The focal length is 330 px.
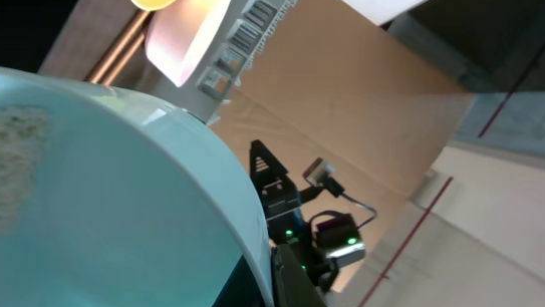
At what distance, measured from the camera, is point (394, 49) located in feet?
3.486

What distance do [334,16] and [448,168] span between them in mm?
2233

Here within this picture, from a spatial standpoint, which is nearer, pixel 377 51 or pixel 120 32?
pixel 120 32

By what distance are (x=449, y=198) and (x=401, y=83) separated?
2118 mm

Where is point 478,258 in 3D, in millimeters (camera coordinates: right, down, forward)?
(1614, 823, 2609)

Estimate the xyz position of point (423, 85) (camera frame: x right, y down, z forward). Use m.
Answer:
(0.508, -0.230, 1.107)

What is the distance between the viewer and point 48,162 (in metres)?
0.118

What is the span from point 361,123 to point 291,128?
9.51 inches

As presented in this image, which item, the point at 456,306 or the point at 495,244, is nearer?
the point at 495,244

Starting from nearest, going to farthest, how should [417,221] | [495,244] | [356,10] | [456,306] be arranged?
1. [356,10]
2. [495,244]
3. [456,306]
4. [417,221]

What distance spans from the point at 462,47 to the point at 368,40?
0.334 meters

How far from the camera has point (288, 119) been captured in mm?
1057

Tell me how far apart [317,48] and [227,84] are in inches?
25.05

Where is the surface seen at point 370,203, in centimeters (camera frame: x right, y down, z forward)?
(34.9, 17.6, 117.8)

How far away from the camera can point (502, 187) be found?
87.05 inches

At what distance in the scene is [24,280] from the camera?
0.123 m

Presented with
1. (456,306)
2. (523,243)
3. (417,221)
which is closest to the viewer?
(523,243)

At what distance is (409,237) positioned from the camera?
3.469 meters

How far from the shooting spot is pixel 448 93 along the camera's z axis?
3.704ft

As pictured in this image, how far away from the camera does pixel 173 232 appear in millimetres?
131

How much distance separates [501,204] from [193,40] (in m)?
2.582

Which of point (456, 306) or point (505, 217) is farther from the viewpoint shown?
point (456, 306)

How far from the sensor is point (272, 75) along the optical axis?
39.95 inches
